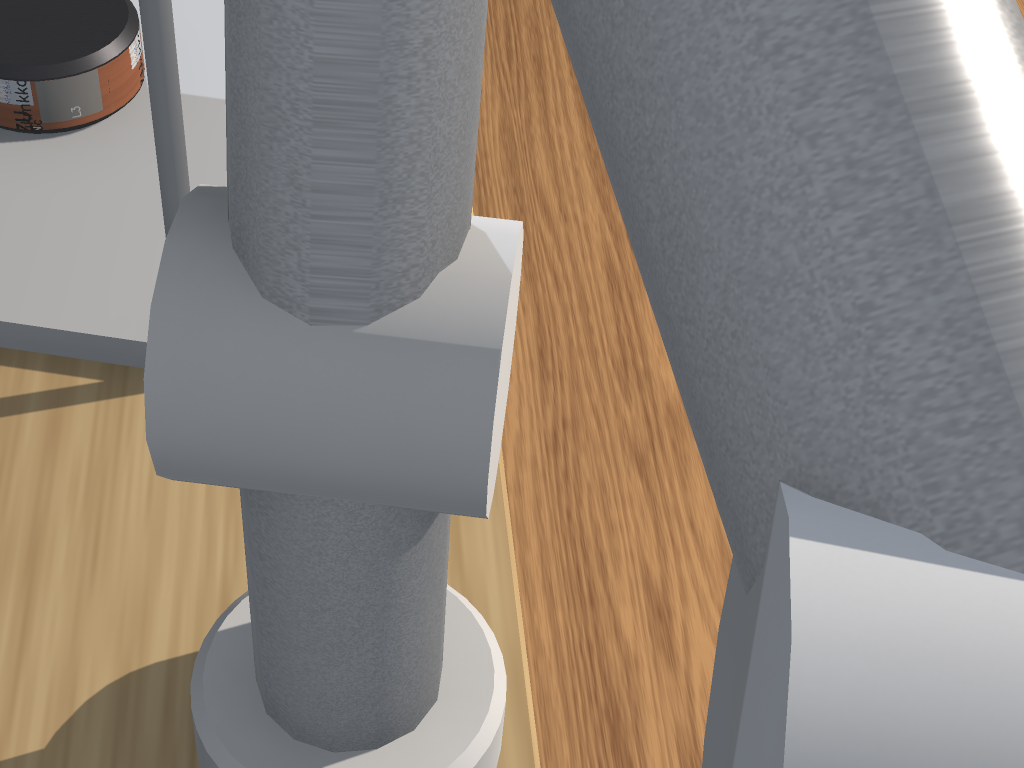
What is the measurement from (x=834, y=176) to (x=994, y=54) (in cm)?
2.6

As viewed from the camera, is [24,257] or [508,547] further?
[24,257]

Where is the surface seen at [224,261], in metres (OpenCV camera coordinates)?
(-0.065, -0.028, 0.364)

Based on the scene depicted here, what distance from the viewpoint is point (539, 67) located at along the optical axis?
1.995m

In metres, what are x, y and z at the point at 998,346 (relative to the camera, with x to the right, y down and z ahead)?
(0.053, -0.004, 0.175)

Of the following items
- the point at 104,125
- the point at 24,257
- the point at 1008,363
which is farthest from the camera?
the point at 104,125

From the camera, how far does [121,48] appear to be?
700 mm

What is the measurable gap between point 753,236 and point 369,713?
0.302m

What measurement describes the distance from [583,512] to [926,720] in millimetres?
1324

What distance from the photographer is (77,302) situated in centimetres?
63.0

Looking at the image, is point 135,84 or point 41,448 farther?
point 135,84

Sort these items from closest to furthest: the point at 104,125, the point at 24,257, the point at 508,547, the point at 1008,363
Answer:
the point at 1008,363, the point at 508,547, the point at 24,257, the point at 104,125

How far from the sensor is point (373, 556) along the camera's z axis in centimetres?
40.9

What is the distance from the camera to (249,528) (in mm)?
423

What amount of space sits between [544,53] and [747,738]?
1888mm

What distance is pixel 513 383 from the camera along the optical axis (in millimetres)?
1596

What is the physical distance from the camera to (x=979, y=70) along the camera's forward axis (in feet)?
0.608

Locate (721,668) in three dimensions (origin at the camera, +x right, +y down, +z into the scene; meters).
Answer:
(0.029, 0.039, 0.220)

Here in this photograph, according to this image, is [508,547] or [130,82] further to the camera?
[130,82]

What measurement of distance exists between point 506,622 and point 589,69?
0.364m

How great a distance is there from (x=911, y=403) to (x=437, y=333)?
0.193 m

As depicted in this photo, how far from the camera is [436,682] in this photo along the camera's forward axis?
477mm

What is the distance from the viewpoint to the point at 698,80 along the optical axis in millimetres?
190
